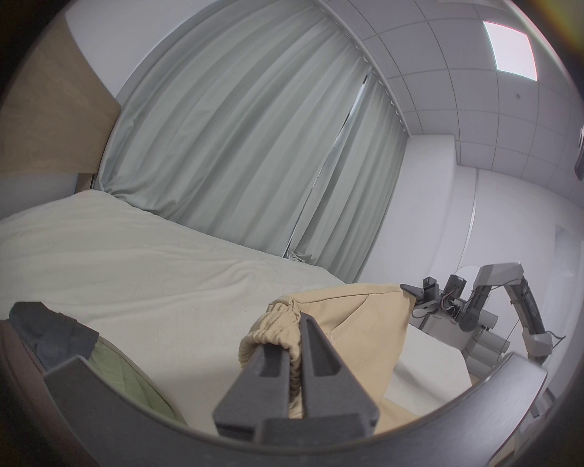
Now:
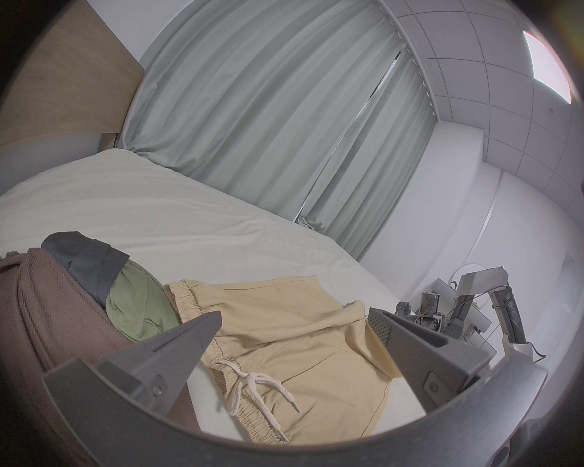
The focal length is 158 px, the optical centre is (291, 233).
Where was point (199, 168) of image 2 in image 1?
[180, 210]
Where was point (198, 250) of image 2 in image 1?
[181, 314]
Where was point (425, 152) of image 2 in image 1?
[401, 168]
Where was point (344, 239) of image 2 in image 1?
[336, 267]
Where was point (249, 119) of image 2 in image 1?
[228, 156]
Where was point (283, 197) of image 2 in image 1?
[270, 233]
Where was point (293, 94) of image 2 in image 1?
[270, 127]
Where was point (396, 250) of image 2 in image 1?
[389, 269]
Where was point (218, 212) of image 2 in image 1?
[202, 258]
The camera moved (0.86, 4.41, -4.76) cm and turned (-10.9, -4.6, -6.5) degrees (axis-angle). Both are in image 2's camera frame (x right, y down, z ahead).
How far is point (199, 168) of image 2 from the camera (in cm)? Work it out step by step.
In image 1: (180, 210)
Lens distortion: too large to triangulate
Estimated depth ≈ 88.8 cm
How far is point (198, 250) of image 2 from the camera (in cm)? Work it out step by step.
In image 1: (181, 314)
Lens distortion: too large to triangulate
Estimated depth ≈ 35.2 cm
